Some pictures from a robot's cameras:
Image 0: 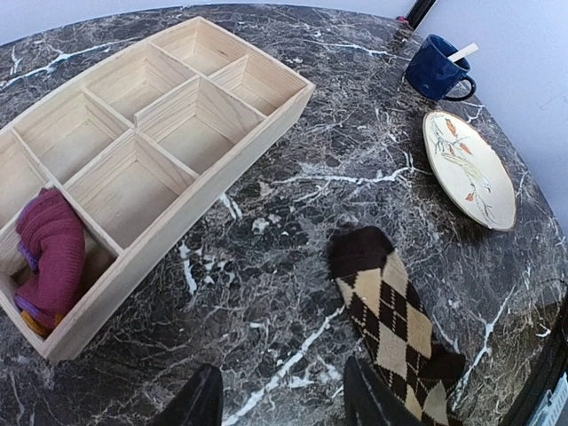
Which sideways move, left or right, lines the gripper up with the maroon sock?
left

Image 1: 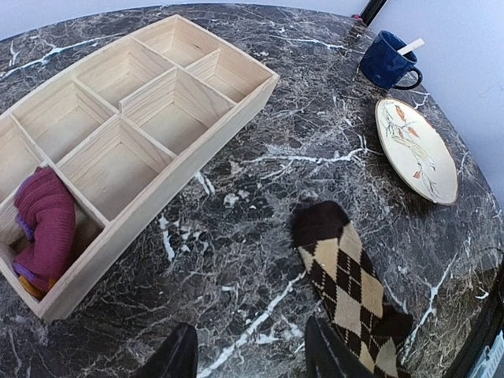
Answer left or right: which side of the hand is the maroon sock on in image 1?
left

